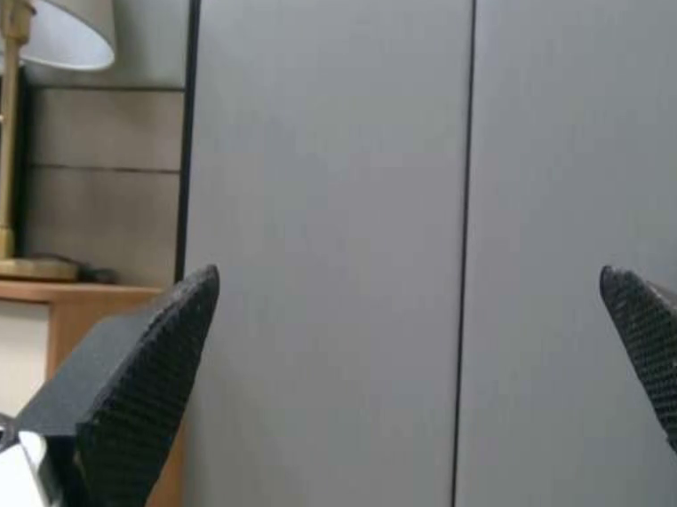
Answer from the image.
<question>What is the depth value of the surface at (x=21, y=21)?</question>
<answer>It's about 755 millimetres away.</answer>
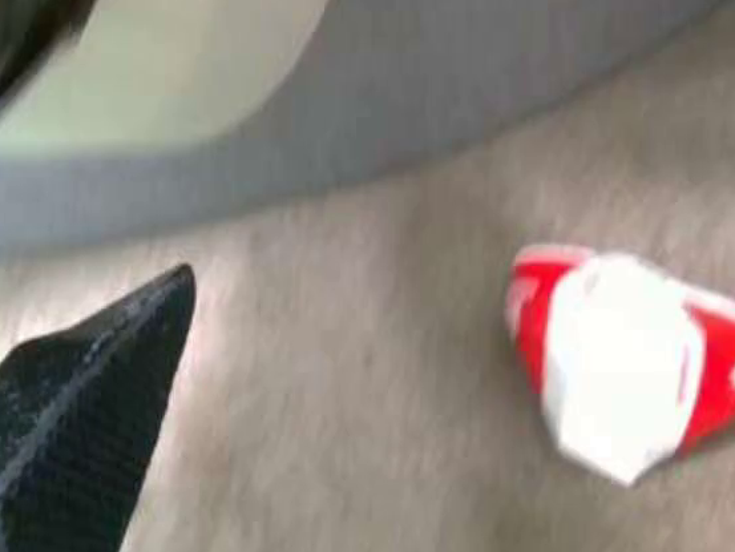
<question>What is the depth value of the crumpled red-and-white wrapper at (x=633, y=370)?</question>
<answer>It's about 327 millimetres away.</answer>
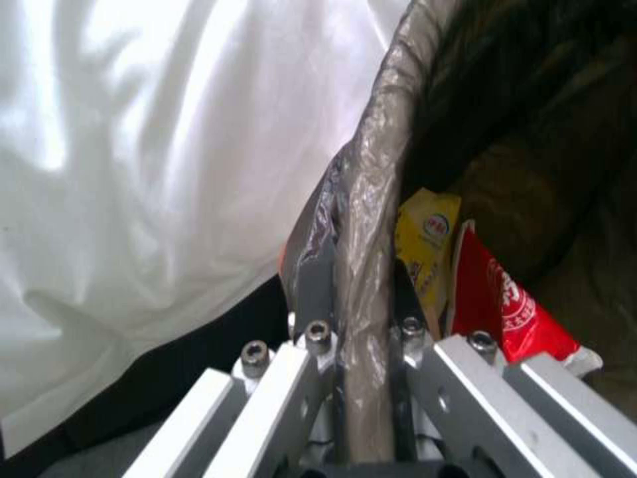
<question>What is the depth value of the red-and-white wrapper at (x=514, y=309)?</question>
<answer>It's about 172 millimetres away.</answer>
